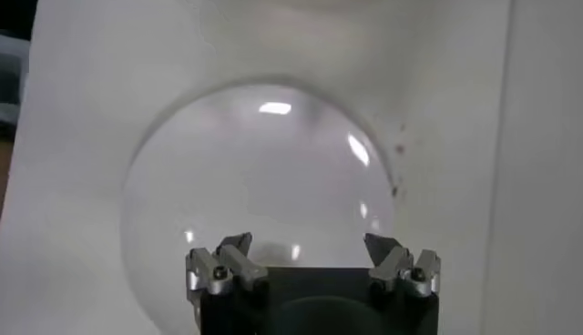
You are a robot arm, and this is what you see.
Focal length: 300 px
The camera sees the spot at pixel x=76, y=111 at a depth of 33.5cm.
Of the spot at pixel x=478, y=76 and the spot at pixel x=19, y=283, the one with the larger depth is the spot at pixel x=478, y=76.
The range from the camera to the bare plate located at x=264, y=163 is 36.3cm.
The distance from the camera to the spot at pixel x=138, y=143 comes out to 34.4cm.
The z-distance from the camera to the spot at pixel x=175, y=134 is 33.4cm.
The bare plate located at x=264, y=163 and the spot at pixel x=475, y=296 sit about 35.0cm from each other.
